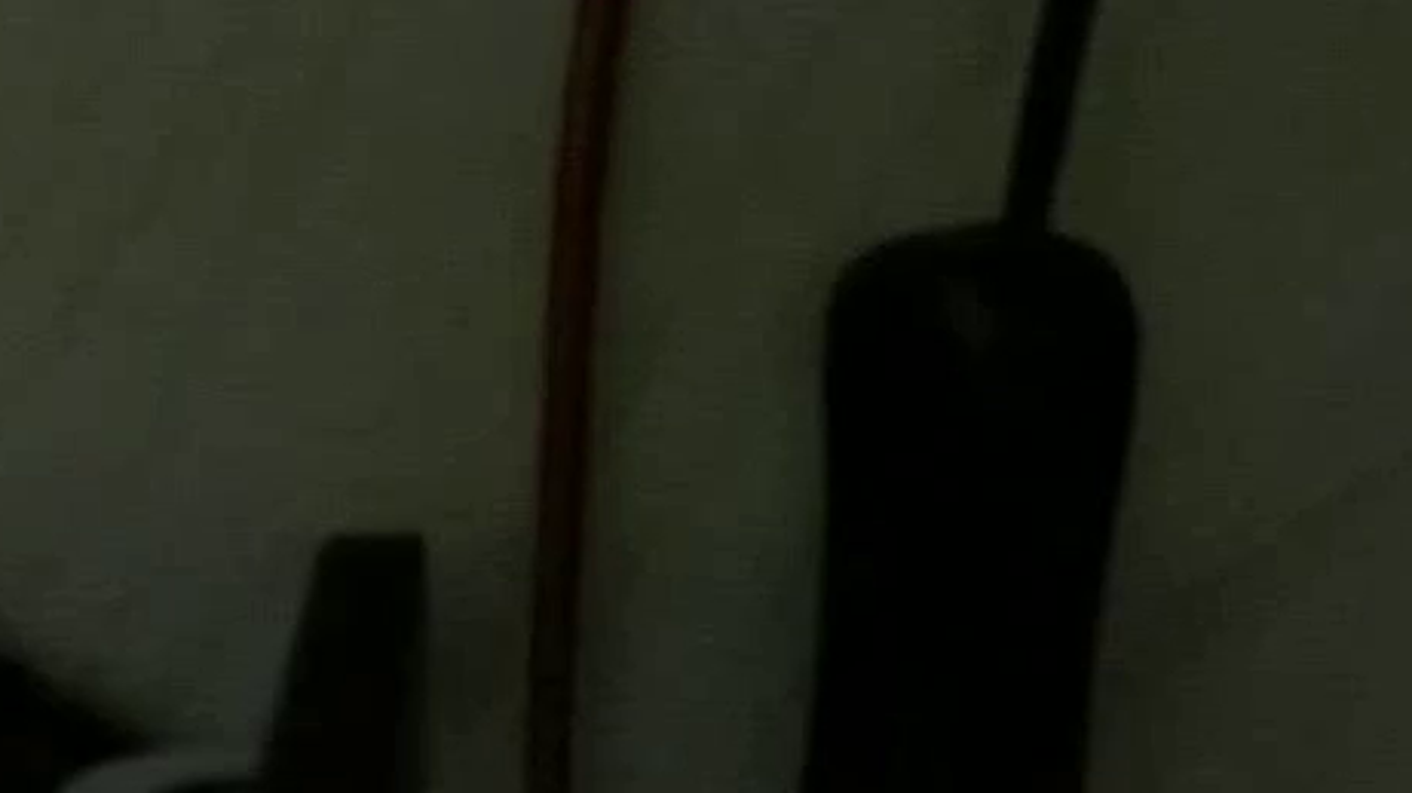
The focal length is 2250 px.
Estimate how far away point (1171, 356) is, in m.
0.18
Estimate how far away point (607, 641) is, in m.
0.17
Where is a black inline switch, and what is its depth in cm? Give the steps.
Location: (987, 344)
Opposite edges: (820, 663), (1088, 682)
Apparent size = √((1088 - 820)² + (682 - 663)²) = 269 px
Real size ≈ 2.1 cm
Distance = focal length · real size / apparent size = 2250 · 2.1 / 269 = 17.6 cm
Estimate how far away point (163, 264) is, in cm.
15.3
